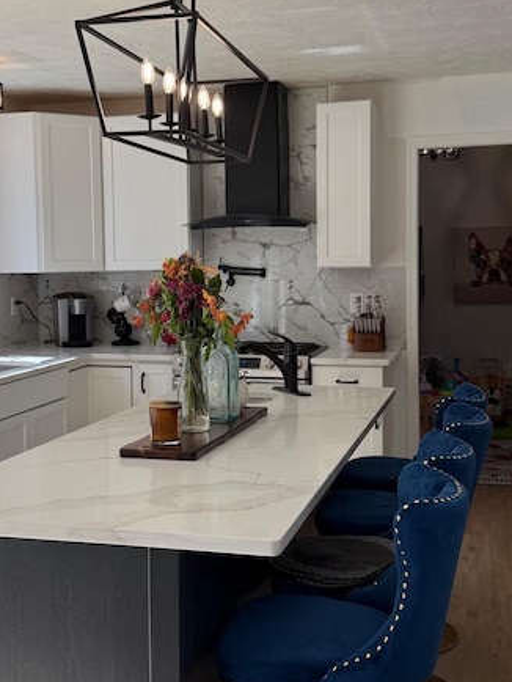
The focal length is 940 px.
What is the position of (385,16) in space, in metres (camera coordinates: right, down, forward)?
(0.55, -1.37, 3.96)

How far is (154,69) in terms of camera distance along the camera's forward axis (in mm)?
2471

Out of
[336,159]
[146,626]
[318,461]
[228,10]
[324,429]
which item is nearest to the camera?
[146,626]

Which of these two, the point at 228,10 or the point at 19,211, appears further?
the point at 19,211

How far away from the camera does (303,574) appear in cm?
238

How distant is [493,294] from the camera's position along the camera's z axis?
8.63 m

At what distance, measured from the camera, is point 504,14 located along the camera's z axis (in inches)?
157

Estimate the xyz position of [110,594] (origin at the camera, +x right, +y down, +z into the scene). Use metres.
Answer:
(-0.29, 0.50, 1.87)

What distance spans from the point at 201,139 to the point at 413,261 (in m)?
3.00

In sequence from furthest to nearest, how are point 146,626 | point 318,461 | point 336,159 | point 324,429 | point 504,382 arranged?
1. point 504,382
2. point 336,159
3. point 324,429
4. point 318,461
5. point 146,626

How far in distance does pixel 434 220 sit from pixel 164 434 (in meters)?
6.67

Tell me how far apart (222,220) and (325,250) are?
62 cm

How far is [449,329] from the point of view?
28.7ft

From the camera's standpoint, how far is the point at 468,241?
8.72 meters

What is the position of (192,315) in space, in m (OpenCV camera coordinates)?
(-0.18, -0.07, 2.59)

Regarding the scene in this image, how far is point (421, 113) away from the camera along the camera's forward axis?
5.41m

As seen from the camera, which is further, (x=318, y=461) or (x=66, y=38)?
(x=66, y=38)

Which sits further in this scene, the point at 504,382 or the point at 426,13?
the point at 504,382

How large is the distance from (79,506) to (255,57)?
3.27 meters

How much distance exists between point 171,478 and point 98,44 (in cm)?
276

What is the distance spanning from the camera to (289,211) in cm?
557

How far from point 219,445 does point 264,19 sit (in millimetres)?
2107

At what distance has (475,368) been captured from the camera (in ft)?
28.4
